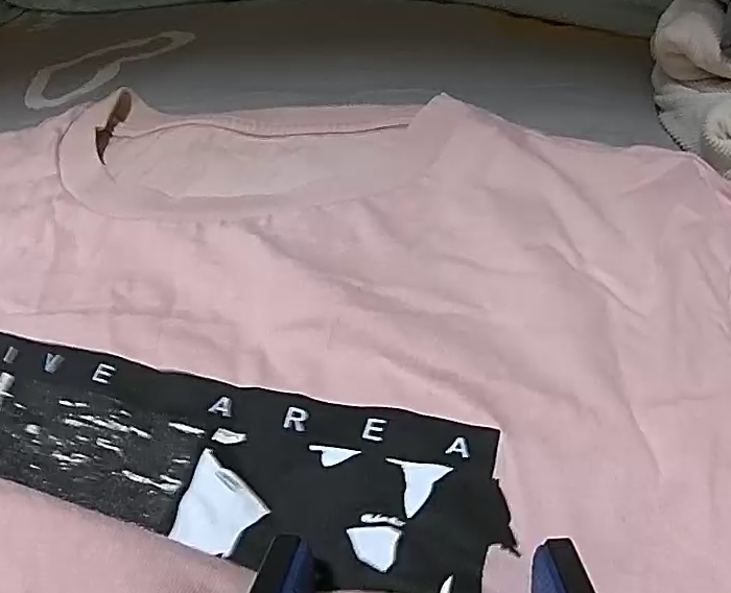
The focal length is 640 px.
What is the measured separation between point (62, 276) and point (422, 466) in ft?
0.454

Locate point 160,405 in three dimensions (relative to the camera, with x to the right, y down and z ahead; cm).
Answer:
(-5.1, 2.6, 15.1)

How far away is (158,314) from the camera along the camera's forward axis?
178 mm

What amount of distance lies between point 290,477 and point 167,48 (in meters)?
0.384

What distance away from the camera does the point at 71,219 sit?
0.738 feet

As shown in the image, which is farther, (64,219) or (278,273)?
(64,219)

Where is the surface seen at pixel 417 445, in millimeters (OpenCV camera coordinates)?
(11, 32, 135)

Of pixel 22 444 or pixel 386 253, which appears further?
pixel 386 253

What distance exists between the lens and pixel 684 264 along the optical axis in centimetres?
17.2

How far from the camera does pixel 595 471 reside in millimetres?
125

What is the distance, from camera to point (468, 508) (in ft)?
0.401

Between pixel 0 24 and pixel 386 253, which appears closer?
pixel 386 253

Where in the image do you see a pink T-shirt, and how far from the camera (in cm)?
[425, 273], 17.9 cm

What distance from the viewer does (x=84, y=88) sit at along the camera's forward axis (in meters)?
0.375

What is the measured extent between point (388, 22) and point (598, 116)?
0.621 ft

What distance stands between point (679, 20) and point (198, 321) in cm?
25.4

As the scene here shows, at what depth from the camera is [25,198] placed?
0.244 meters

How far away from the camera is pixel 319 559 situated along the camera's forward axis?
11.9cm
